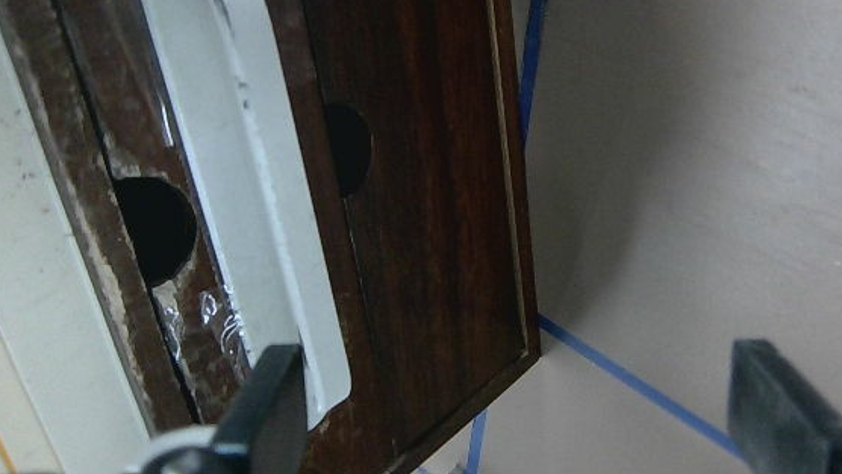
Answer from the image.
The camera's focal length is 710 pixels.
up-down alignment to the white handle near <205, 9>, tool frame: Up: 7.5cm.
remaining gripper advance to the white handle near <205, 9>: 5.3cm.
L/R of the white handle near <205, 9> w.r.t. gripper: Left.
